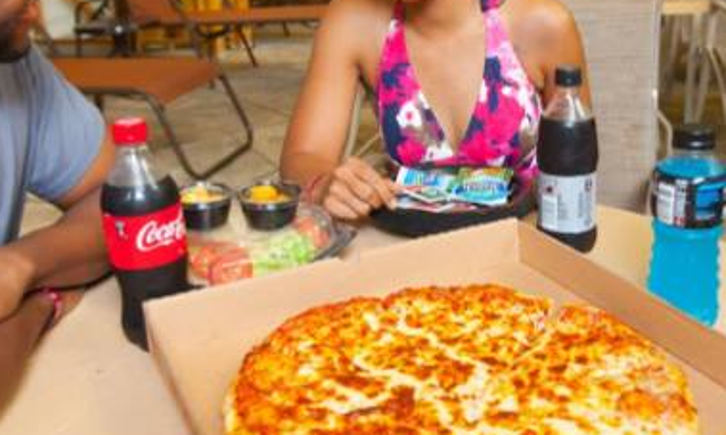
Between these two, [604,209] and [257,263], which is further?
[604,209]

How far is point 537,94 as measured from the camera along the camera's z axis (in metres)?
1.84

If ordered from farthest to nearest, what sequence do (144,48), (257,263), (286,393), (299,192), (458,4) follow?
(144,48), (458,4), (299,192), (257,263), (286,393)

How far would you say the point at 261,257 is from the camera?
1184 mm

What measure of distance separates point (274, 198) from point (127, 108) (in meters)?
5.09

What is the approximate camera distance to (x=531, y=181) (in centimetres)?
159

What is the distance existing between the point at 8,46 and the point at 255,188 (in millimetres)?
397

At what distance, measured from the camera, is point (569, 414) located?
0.82 m

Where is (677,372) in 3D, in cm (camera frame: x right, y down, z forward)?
(35, 17, 86)

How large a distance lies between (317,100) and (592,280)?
1.03 metres

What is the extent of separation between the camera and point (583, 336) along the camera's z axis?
37.1 inches

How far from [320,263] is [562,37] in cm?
104

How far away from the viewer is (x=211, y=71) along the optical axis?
406 cm

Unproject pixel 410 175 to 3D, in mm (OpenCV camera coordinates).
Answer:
(94, -80, 1433)

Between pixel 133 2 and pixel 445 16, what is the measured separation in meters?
4.45

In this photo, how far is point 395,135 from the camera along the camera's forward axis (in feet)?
6.20

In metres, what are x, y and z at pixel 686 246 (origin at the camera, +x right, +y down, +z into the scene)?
(0.44, 0.04, 1.03)

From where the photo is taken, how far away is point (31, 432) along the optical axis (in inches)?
36.1

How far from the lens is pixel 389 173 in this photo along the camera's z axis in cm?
174

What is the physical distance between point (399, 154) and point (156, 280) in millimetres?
929

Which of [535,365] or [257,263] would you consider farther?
[257,263]

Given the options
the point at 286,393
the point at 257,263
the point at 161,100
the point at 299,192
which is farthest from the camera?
the point at 161,100

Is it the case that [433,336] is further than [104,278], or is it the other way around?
[104,278]
